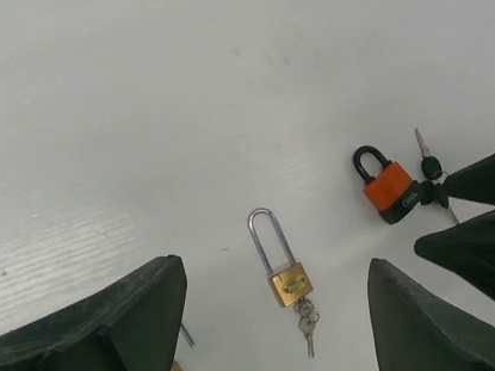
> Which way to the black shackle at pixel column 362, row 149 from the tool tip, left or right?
right
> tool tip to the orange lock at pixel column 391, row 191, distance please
11.4 in
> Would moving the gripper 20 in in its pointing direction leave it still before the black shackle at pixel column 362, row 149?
nope
